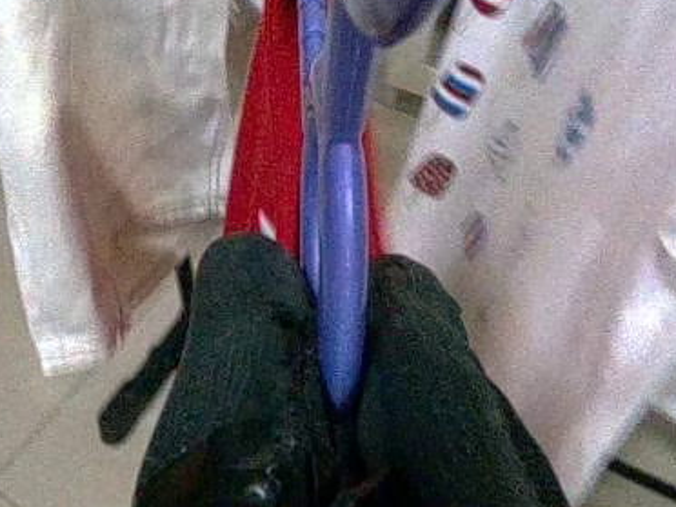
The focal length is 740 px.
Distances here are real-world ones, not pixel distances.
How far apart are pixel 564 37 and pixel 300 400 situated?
0.454 meters

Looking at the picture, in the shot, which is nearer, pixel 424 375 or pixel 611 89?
pixel 424 375

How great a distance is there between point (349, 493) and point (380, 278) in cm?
2.5

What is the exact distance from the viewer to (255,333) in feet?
0.229

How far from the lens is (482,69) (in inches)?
21.46

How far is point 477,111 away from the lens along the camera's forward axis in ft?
1.867

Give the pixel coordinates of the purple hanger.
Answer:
(338,173)

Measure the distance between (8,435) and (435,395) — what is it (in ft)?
3.108

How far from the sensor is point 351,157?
0.080m

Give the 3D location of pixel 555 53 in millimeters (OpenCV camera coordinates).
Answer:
(137, -128, 478)

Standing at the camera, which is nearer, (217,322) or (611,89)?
(217,322)

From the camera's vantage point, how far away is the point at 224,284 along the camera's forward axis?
0.252 feet

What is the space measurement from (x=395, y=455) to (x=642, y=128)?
0.395m

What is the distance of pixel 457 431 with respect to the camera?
6.6 cm

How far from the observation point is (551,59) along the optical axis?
1.585ft

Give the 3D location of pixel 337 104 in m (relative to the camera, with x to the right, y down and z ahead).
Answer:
(0.000, -0.015, 0.074)

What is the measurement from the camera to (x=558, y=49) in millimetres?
476
